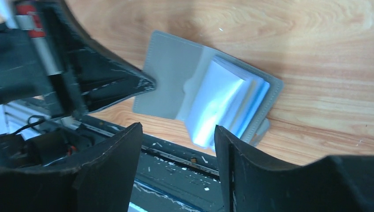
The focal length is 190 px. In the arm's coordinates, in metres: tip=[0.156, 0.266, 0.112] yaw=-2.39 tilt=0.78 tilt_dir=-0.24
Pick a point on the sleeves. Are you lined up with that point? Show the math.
Sleeves: pixel (220, 103)
Where the gripper would land if it went straight down: (209, 107)
Error right in the picture ≈ 0.012 m
Error up in the picture ≈ 0.007 m
Picture right, in the arm's axes = (cos(yaw), sin(yaw)) = (cos(-2.39), sin(-2.39)) = (-0.731, -0.683)
Picture up, in the arm's axes = (-sin(yaw), cos(yaw)) = (0.683, -0.731)
Move = error right · picture right + error up · picture up = 0.012 · (-0.731, -0.683) + 0.007 · (0.683, -0.731) = (-0.004, -0.013) m
Target = tip + move = (0.156, 0.266) + (-0.004, -0.013) = (0.152, 0.253) m
Distance to move = √((-0.004)² + (-0.013)²) = 0.014 m
Lined up (within 0.02 m)? 0.014 < 0.02, so yes
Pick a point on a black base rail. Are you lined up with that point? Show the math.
Black base rail: pixel (185, 170)
Where the gripper would land if it went straight down: (209, 107)
Error right in the picture ≈ -0.051 m
Error up in the picture ≈ -0.113 m
Picture right, in the arm's axes = (cos(yaw), sin(yaw)) = (cos(-2.39), sin(-2.39)) = (-0.731, -0.683)
Picture up, in the arm's axes = (-sin(yaw), cos(yaw)) = (0.683, -0.731)
Move = error right · picture right + error up · picture up = -0.051 · (-0.731, -0.683) + (-0.113) · (0.683, -0.731) = (-0.040, 0.117) m
Target = tip + move = (0.156, 0.266) + (-0.040, 0.117) = (0.116, 0.383) m
Distance to move = √((-0.040)² + 0.117²) = 0.124 m
Lined up (within 0.02 m)? 0.124 ≥ 0.02, so no
